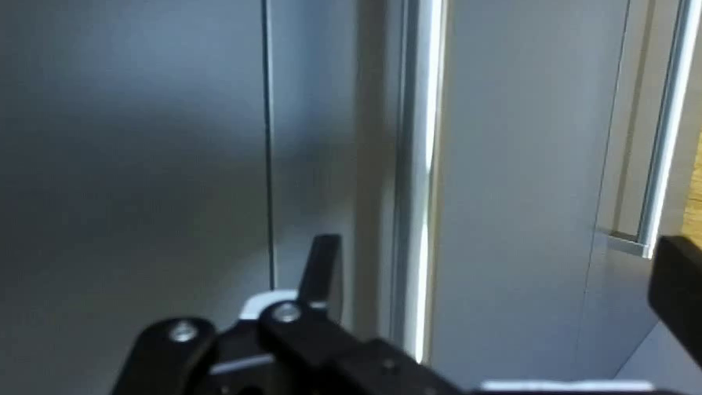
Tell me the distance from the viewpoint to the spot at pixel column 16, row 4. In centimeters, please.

About 12.3 centimeters from the camera.

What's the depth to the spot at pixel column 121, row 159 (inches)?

Maybe 5.8 inches.

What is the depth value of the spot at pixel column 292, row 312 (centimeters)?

Looks like 11.7 centimeters.

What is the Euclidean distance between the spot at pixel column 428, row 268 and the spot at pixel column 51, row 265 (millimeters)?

My estimate is 115 millimeters.

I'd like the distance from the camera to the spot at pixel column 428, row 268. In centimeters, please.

Roughly 20.0 centimeters from the viewpoint.

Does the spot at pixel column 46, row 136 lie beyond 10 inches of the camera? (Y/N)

N

